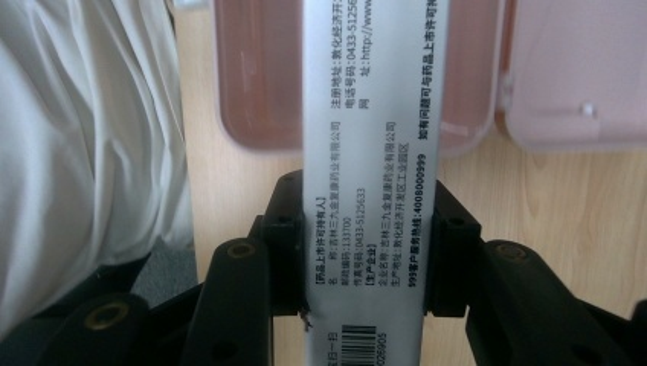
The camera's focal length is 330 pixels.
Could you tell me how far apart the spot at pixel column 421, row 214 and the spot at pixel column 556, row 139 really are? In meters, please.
Around 0.197 meters.

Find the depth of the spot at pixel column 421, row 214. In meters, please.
Maybe 0.077 meters.

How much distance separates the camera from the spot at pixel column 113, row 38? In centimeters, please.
Around 28.2 centimeters.

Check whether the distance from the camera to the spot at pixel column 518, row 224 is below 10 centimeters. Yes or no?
No

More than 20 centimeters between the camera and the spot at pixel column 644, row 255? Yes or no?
Yes

